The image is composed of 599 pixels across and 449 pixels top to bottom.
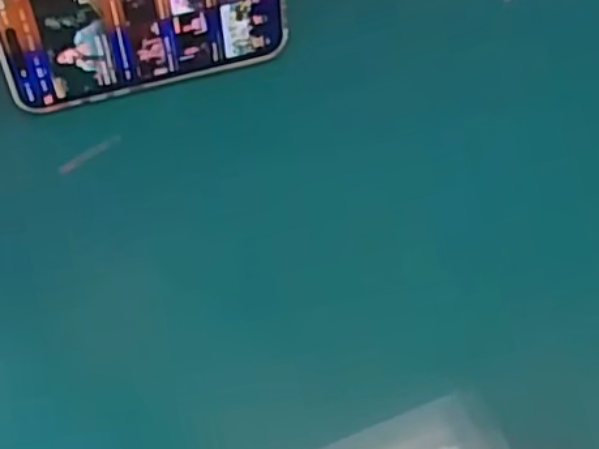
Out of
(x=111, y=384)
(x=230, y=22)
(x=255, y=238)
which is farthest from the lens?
(x=255, y=238)

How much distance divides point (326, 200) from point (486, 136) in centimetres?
11.1

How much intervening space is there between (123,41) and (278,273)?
0.651ft

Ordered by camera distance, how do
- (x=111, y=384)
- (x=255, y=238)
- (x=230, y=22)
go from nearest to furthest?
(x=230, y=22)
(x=111, y=384)
(x=255, y=238)

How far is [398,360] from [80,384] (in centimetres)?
21.1

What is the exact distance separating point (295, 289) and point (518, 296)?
14.3 cm

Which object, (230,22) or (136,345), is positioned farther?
(136,345)

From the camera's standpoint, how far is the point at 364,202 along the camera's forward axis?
1.810 ft

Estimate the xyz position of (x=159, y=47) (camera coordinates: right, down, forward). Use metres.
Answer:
(-0.080, -0.101, 0.442)

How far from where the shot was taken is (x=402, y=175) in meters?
0.547

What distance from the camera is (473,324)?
522 mm

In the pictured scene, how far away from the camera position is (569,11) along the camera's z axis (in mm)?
505

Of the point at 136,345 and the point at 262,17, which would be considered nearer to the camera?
the point at 262,17

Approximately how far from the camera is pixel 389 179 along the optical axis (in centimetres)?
54.9

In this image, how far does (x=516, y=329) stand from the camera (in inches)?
20.08

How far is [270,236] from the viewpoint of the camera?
0.554 meters

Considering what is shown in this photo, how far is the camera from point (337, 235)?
55.2cm

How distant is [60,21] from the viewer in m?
0.414

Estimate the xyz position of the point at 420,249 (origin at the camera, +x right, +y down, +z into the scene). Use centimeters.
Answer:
(8.0, 1.8, 53.8)

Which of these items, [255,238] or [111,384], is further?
[255,238]

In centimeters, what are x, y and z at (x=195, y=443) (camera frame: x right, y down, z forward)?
(-6.9, 14.5, 50.8)

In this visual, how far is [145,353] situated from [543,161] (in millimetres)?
281
